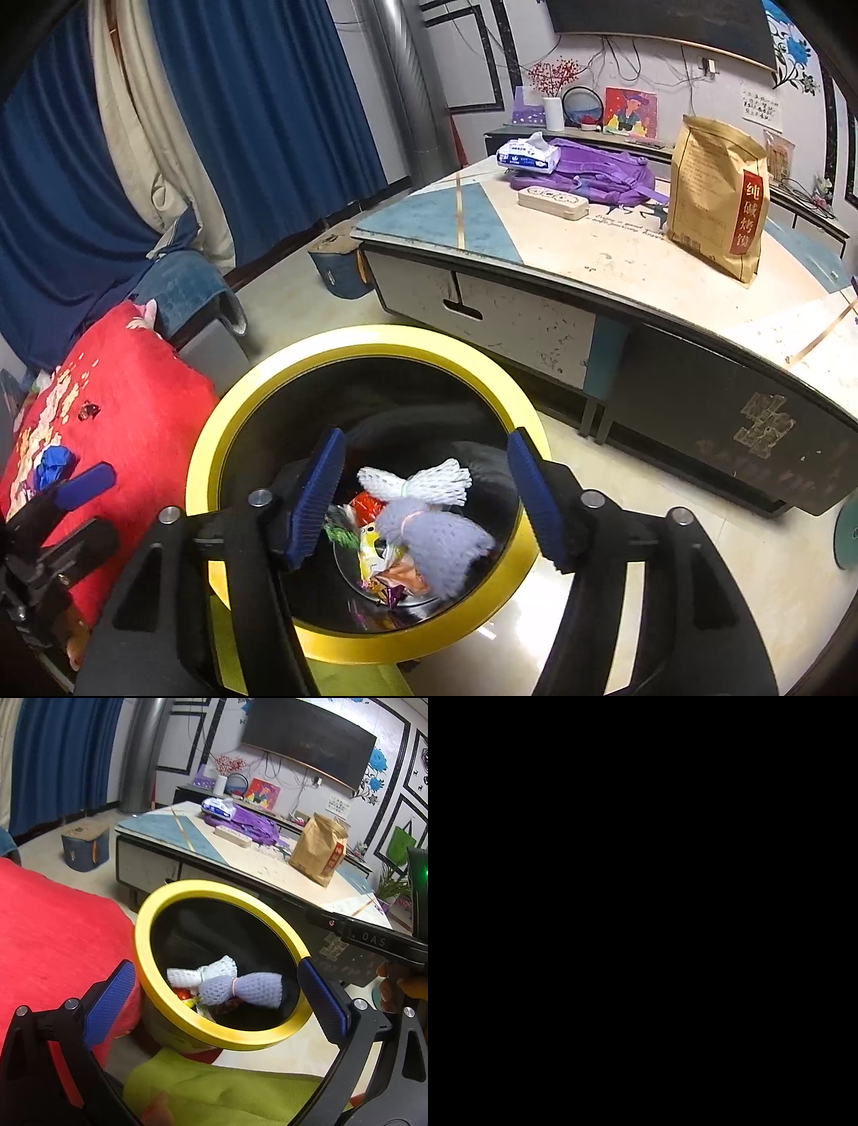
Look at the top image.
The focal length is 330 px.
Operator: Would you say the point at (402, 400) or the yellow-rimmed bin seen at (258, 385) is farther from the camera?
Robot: The point at (402, 400)
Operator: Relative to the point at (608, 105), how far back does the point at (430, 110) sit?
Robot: 21.2 in
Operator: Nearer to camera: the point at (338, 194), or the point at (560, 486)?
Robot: The point at (560, 486)
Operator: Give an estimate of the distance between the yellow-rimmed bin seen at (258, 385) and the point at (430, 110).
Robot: 85.1 in
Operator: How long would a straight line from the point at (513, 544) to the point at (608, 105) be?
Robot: 77.4 in
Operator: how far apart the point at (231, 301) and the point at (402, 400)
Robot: 37.0 in
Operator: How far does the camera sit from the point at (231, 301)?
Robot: 38.3 in
